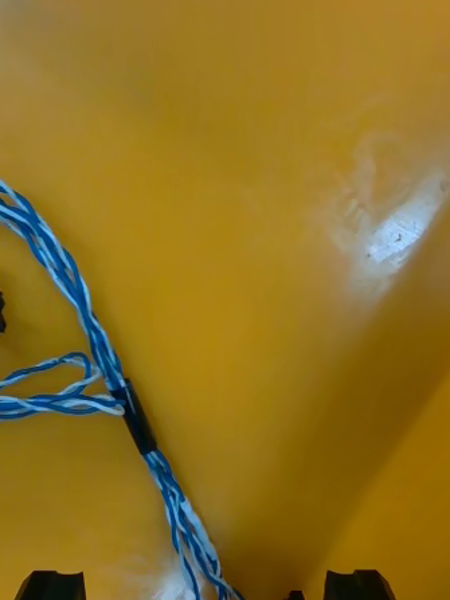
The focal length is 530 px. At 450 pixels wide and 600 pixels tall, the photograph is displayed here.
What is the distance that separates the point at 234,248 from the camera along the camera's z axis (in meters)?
0.132

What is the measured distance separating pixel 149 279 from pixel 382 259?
5.9 centimetres

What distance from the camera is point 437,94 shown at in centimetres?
13.0

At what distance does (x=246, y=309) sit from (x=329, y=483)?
5.7cm

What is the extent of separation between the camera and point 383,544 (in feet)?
0.453

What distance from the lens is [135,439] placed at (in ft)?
0.444

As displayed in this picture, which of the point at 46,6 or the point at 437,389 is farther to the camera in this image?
the point at 437,389

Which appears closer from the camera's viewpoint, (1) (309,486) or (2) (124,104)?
(2) (124,104)

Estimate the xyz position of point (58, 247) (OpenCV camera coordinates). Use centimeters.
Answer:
(-3.8, -1.2, 12.2)

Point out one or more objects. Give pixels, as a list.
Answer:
- cable (69, 285)

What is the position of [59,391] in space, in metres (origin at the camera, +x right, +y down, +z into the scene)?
(-0.042, 0.023, 0.133)

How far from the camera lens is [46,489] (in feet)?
0.459

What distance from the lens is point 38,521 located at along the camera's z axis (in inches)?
5.58

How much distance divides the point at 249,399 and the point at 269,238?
0.140ft

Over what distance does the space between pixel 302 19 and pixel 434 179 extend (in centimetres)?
4.9

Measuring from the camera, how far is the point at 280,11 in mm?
122

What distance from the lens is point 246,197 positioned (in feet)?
0.426
